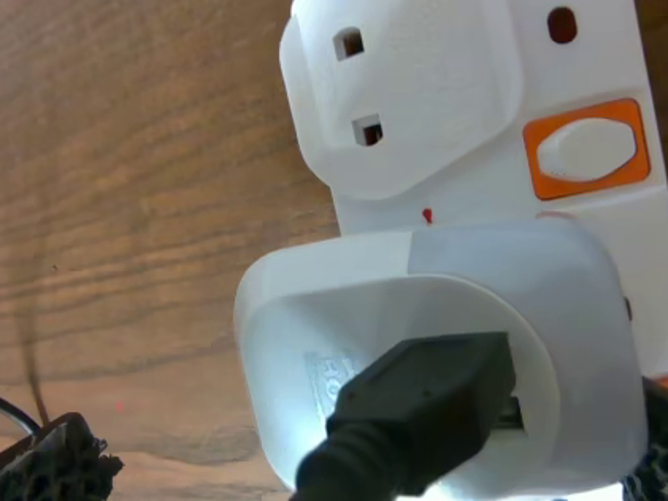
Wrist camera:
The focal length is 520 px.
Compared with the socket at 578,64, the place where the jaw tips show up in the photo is lower.
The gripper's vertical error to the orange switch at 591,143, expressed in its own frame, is 5.0 centimetres up.
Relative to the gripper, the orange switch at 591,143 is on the right.
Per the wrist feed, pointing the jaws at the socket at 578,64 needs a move up.
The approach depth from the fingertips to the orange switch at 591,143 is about 2.4 centimetres.
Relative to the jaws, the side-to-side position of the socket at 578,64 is 4.5 centimetres right.
